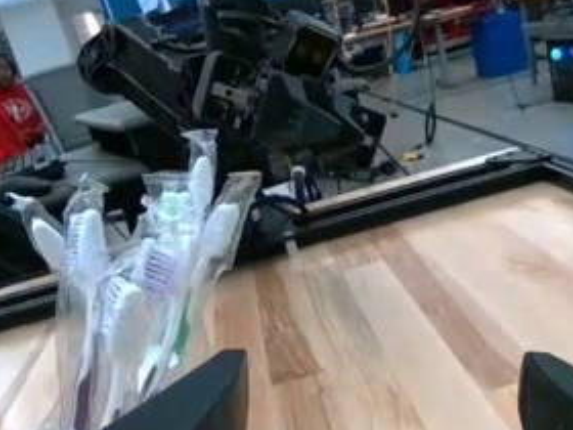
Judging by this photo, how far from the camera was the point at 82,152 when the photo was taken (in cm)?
141.5

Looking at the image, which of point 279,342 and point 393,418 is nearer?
point 393,418

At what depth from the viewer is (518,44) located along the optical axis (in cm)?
592.5

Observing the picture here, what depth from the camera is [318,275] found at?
2.188 ft

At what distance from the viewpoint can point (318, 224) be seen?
0.78 metres

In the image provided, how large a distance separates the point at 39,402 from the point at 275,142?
0.29 m

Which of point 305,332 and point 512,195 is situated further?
point 512,195

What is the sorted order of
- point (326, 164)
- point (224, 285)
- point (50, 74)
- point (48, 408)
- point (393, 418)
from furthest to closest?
point (50, 74) → point (224, 285) → point (326, 164) → point (48, 408) → point (393, 418)

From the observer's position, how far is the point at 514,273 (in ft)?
1.83

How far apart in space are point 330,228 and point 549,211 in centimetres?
24.1

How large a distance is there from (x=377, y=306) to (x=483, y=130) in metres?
4.55

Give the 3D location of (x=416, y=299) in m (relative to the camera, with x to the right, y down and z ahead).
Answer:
(0.111, 0.073, 0.558)

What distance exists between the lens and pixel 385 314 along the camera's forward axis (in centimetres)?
54.7

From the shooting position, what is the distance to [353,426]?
0.41 meters

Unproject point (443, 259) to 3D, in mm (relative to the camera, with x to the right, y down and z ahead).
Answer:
(150, 42, 626)

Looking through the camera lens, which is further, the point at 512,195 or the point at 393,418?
the point at 512,195

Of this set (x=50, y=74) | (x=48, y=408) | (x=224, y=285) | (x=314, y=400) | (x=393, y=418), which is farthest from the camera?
(x=50, y=74)

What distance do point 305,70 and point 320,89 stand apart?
0.91 inches

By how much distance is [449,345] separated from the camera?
0.47m

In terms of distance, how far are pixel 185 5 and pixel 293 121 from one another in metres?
0.93

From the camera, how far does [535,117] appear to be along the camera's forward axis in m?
4.86

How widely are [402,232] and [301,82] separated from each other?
0.23 m

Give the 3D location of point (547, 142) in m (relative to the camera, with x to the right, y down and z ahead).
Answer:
(1.675, -0.463, 4.201)
